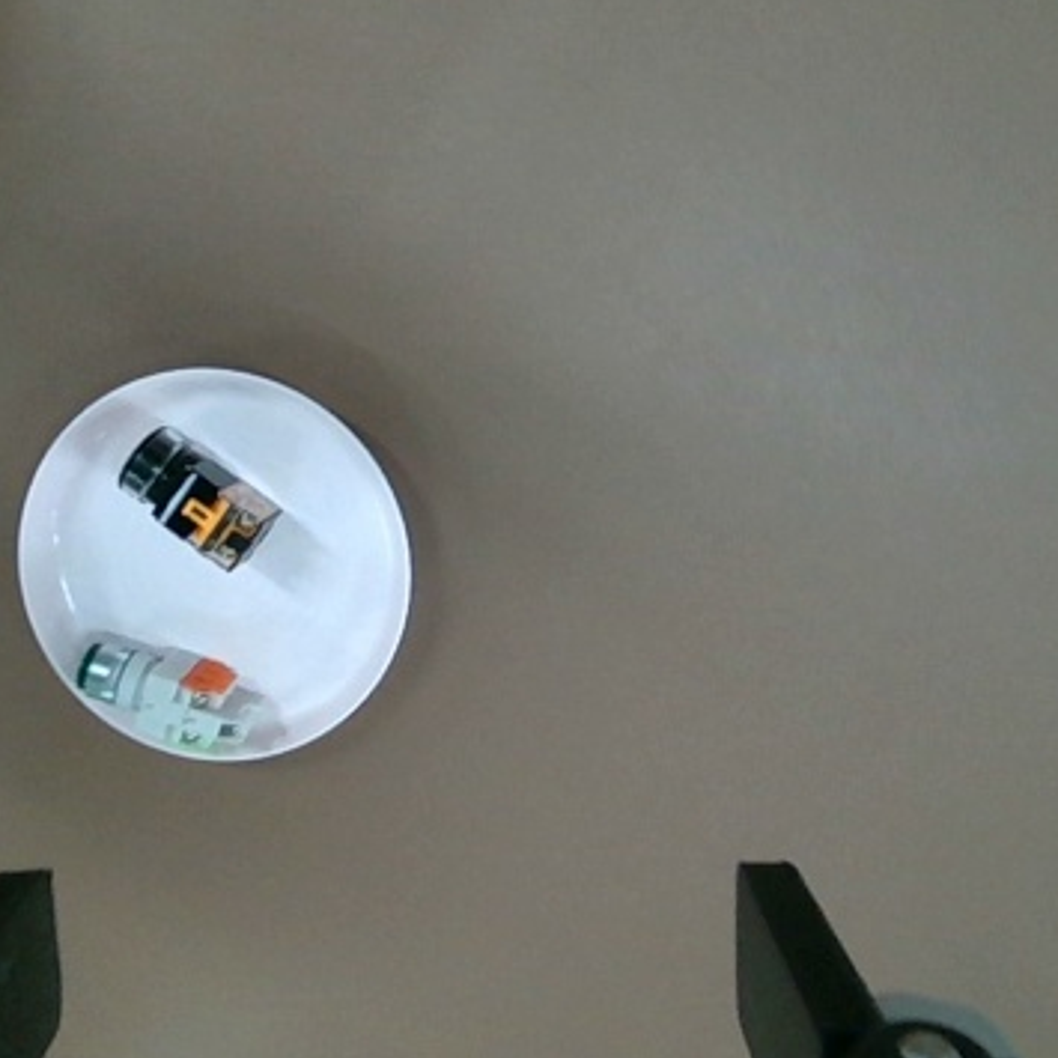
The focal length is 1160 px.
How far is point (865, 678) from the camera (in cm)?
52.5
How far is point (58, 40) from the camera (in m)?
0.52
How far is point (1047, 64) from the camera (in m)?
0.48
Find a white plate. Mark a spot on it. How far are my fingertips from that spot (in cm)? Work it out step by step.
Where the fingertips would meet: at (395, 886), depth ~ 16.4 cm
White plate: at (302, 618), depth ~ 54.2 cm
Forward = object depth - fingertip depth = 54.2 - 16.4 = 37.8 cm
Right of the fingertips ~ -6.9 cm
Down from the fingertips ~ 1.1 cm
Straight-line distance = sqrt(forward**2 + right**2 + down**2) = sqrt(37.8**2 + (-6.9)**2 + 1.1**2) = 38.4 cm
